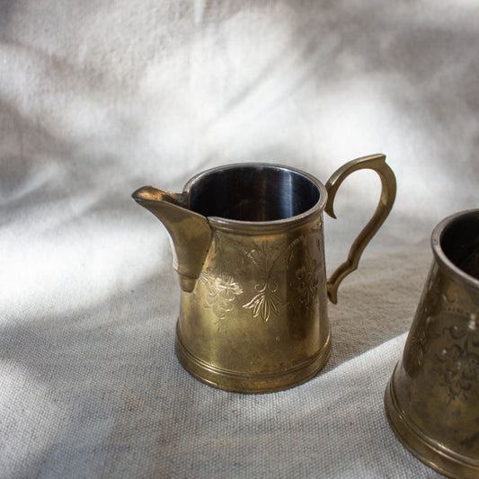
### How far are the brass creamer pitcher at (258, 270) and the curved brass handle at (375, 219) from each other?
Approximately 7.3 centimeters.

### What's the camera's distance to the brass creamer pitcher at (258, 270)?
Approximately 38.2 centimeters.

### Of the two, point (377, 303) and the pitcher foot ring at (256, 377), which is closest to the camera?
The pitcher foot ring at (256, 377).

